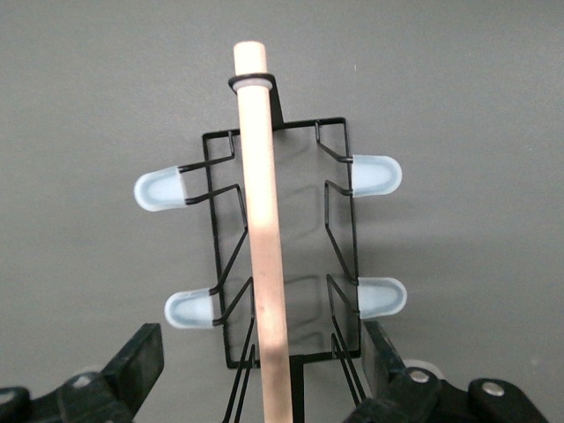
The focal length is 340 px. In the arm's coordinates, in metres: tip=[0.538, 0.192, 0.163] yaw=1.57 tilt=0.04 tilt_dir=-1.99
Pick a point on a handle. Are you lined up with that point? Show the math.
Handle: at (265, 238)
Where the gripper would land: (263, 344)
Offset right in the image ≈ 0.003 m
Offset up in the image ≈ 0.054 m
Image right, in the arm's axes = (cos(yaw), sin(yaw)) = (cos(1.57), sin(1.57)) = (0.001, 1.000)
Image up, in the arm's axes = (-sin(yaw), cos(yaw)) = (-1.000, 0.001)
Move = offset right · image right + offset up · image up = 0.003 · (0.001, 1.000) + 0.054 · (-1.000, 0.001) = (-0.054, 0.003) m
New position = tip + move = (0.538, 0.192) + (-0.054, 0.003) = (0.484, 0.195) m
Distance to move = √((-0.054)² + 0.003²) = 0.054 m
Lined up (within 0.02 m)? 0.054 ≥ 0.02, so no
